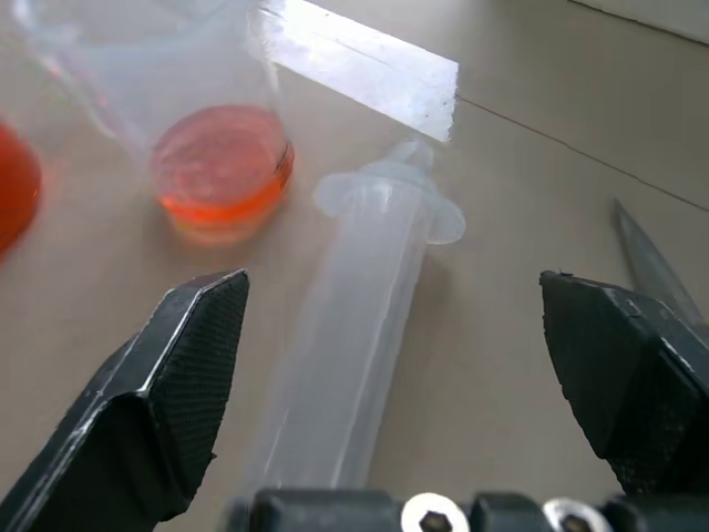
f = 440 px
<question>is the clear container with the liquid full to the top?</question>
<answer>No, there's only a little liquid at the bottom of it.</answer>
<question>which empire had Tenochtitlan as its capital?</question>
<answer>Tenochtitlan was the capital of the Aztec Empire.</answer>
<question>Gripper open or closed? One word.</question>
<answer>Open</answer>
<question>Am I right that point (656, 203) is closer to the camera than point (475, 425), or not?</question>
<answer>No.</answer>
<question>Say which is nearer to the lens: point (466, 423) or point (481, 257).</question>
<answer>Point (466, 423).</answer>
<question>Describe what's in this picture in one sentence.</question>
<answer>A gripper's two black jaws are over a light tabletop with a translucent plastic syringe, a clear container with some orange-red liquid, a strip of tape and a pointed blade-like object.</answer>
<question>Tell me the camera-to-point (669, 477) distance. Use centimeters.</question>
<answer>6.1 centimetres.</answer>
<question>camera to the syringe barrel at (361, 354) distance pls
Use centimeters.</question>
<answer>15.4 centimetres.</answer>
